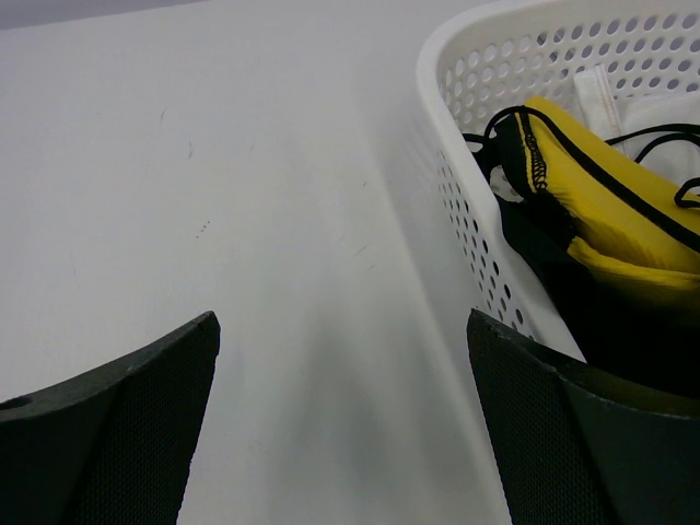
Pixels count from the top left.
Prompt: Pixel (85, 243) closer than 20 cm to the lens? Return JSON.
Response: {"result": false}

Prompt: Checking: how far is pixel (300, 299) from my camera right now? Use centimetres. Return JSON.
Response: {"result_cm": 23.9}

Prompt: Which of these is closer to the viewer: pixel (259, 434) or pixel (391, 109)? Return JSON.
Response: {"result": "pixel (259, 434)"}

Prompt: From the camera, how far is pixel (632, 407)? Use centimetres. Return JSON.
Response: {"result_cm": 6.8}

Prompt: Does the camera see pixel (311, 127) from a shorter distance than pixel (163, 261)? Return JSON.
Response: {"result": false}

Prompt: Work out how far pixel (85, 243) is from pixel (391, 109). Use centimetres. Return JSON.
Response: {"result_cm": 23.0}

